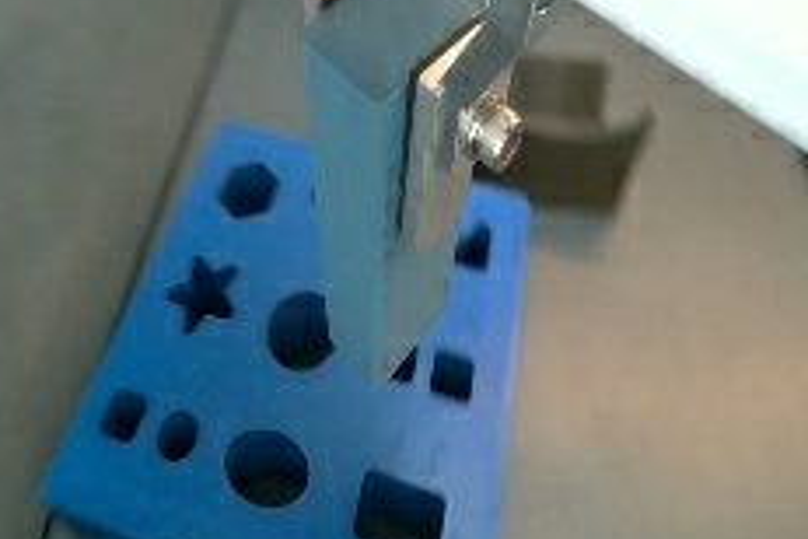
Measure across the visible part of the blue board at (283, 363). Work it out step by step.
Actual span: about 22.6 cm
Edges: (134, 301), (506, 455)
Apparent span = sqrt((506 - 134)^2 + (455 - 301)^2) = 403 px
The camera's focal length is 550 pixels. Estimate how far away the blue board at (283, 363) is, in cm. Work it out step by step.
Distance = focal length * actual span / apparent span = 550 * 22.6 / 403 = 30.8 cm
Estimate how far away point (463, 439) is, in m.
0.292
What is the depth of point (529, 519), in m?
0.321
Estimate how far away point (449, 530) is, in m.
0.269
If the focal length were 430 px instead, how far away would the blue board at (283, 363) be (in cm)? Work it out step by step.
Distance = focal length * actual span / apparent span = 430 * 22.6 / 403 = 24.1 cm
